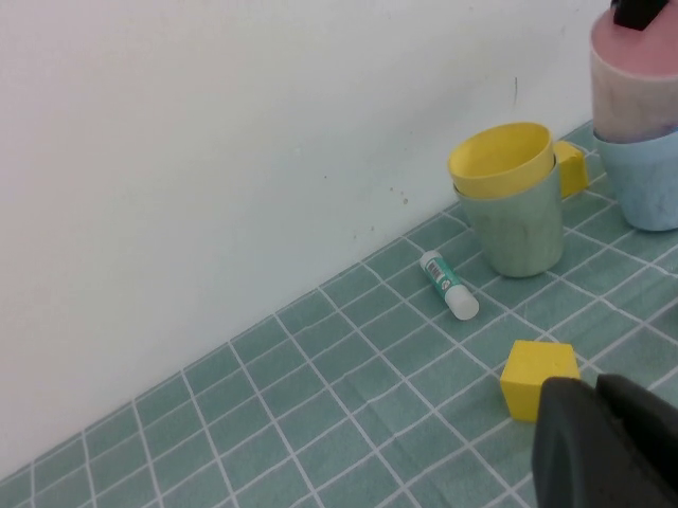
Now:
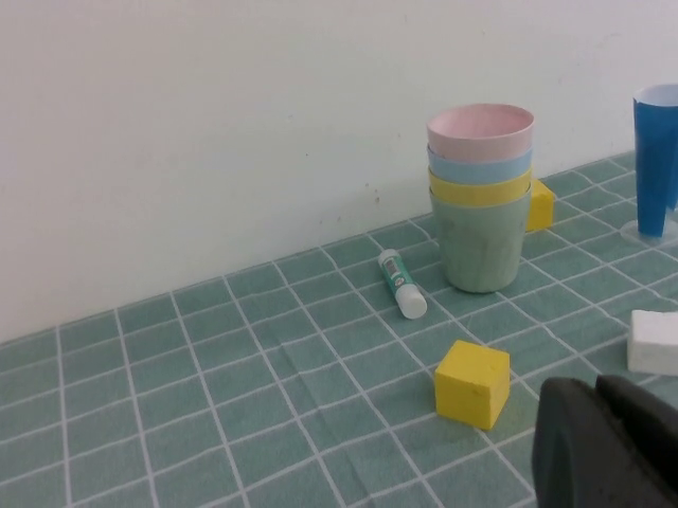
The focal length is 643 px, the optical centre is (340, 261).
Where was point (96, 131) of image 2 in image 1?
[121, 213]
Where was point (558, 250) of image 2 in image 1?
[601, 211]
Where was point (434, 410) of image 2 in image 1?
[509, 415]
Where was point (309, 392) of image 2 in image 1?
[382, 420]
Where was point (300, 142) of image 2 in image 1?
[315, 168]
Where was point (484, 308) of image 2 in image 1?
[537, 292]
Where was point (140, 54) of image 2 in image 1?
[141, 130]
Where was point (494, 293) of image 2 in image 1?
[544, 273]
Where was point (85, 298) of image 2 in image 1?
[151, 368]
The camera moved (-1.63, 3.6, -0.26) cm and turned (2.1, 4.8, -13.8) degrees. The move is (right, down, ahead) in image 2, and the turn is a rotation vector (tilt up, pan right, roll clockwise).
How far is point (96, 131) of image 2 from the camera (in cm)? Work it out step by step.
Match in image 1: (121, 213)
Lens distortion: small
Without the rotation = (121, 213) rotated by (-2.1, -4.8, 13.8) degrees = (76, 176)
Disparity in y = 176 − 131 = 45 px
Pixels from centre = 176 − 261 = -85 px
Depth = (focal length × move down − pixels from centre × move ahead) ÷ disparity = (643 × 3.6 − (-85) × (-0.26)) ÷ 45 = (2314.8 − 22.1) ÷ 45 = 2292.7 ÷ 45 = 50.9 cm
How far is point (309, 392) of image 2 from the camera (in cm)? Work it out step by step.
Match in image 1: (382, 420)
Lens distortion: small
Without the rotation = (382, 420) rotated by (-2.1, -4.8, 13.8) degrees = (286, 444)
Disparity in y = 444 − 392 = 52 px
Pixels from centre = 444 − 261 = 183 px
Depth = (focal length × move down − pixels from centre × move ahead) ÷ disparity = (643 × 3.6 − 183 × (-0.26)) ÷ 52 = (2314.8 − (-47.58)) ÷ 52 = 2362.38 ÷ 52 = 45.4 cm
